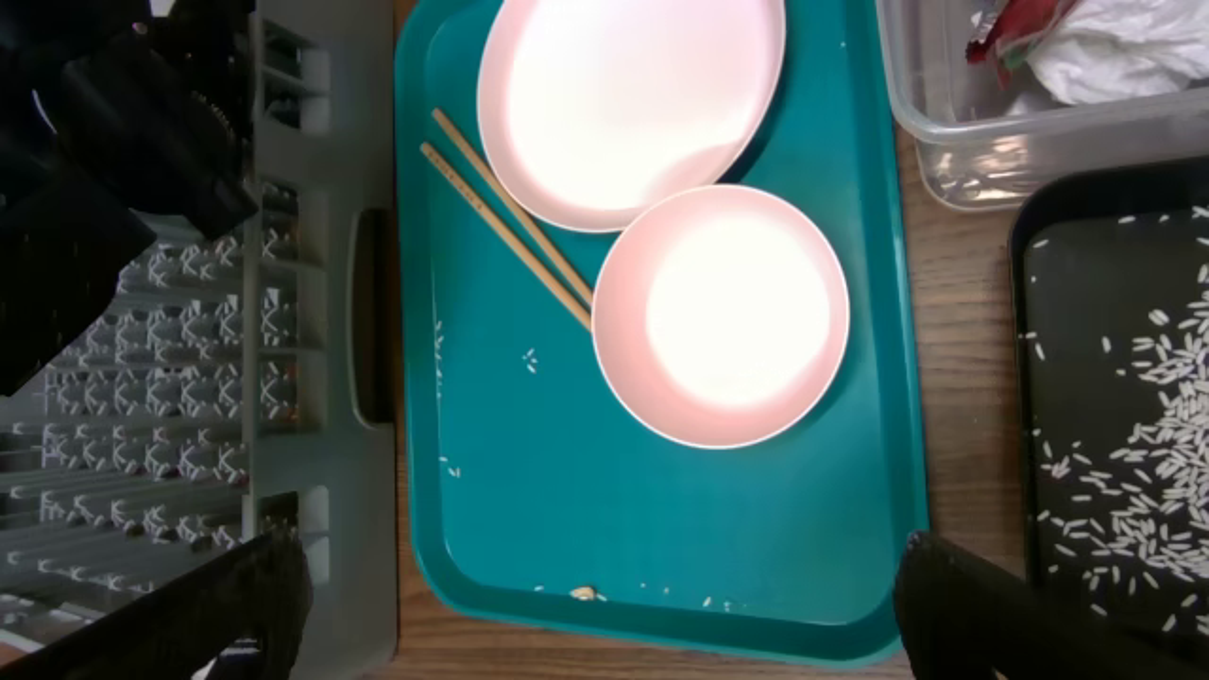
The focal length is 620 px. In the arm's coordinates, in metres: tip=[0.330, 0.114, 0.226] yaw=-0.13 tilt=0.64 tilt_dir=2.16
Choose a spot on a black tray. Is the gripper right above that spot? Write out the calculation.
Black tray: at (1109, 271)
Spot straight below the gripper: (808, 426)
Offset right in the image ≈ 0.119 m
Offset up in the image ≈ 0.070 m
Image right, in the arm's axes = (cos(yaw), sin(yaw)) = (cos(-0.13), sin(-0.13)) = (0.992, -0.130)
Image up, in the arm's axes = (-sin(yaw), cos(yaw)) = (0.130, 0.992)
Move = offset right × image right + offset up × image up = 0.119 × (0.992, -0.130) + 0.070 × (0.130, 0.992) = (0.127, 0.054) m
Target = tip + move = (0.330, 0.114) + (0.127, 0.054) = (0.457, 0.168) m
Distance to move = √(0.127² + 0.054²) = 0.138 m
Lined up (within 0.02 m)? 0.138 ≥ 0.02, so no
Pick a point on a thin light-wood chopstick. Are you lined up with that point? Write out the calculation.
Thin light-wood chopstick: at (518, 210)
Spot straight below the gripper: (808, 426)
Offset right in the image ≈ -0.174 m
Offset up in the image ≈ 0.125 m
Image right, in the arm's axes = (cos(yaw), sin(yaw)) = (cos(-0.13), sin(-0.13)) = (0.992, -0.130)
Image up, in the arm's axes = (-sin(yaw), cos(yaw)) = (0.130, 0.992)
Move = offset right × image right + offset up × image up = -0.174 × (0.992, -0.130) + 0.125 × (0.130, 0.992) = (-0.156, 0.147) m
Target = tip + move = (0.330, 0.114) + (-0.156, 0.147) = (0.174, 0.261) m
Distance to move = √((-0.156)² + 0.147²) = 0.214 m
Lined up (within 0.02 m)? 0.214 ≥ 0.02, so no
